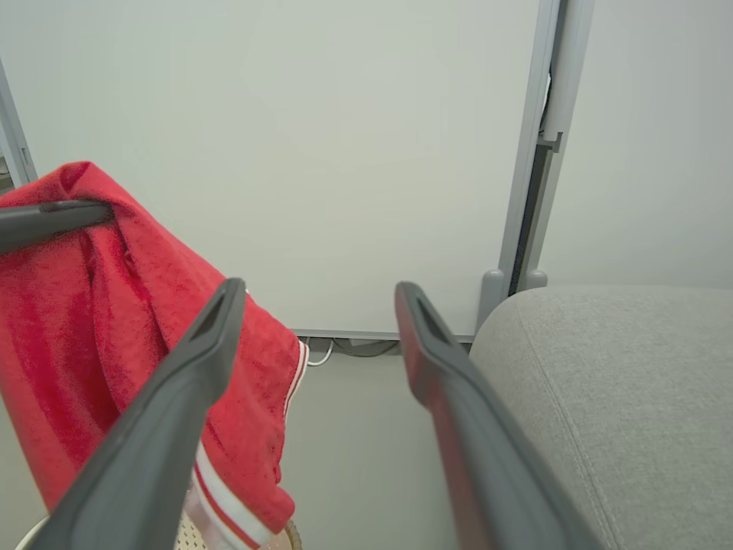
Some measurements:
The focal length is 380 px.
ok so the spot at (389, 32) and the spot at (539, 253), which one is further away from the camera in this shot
The spot at (539, 253)
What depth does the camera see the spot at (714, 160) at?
65 cm
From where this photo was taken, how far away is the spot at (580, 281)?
78 cm
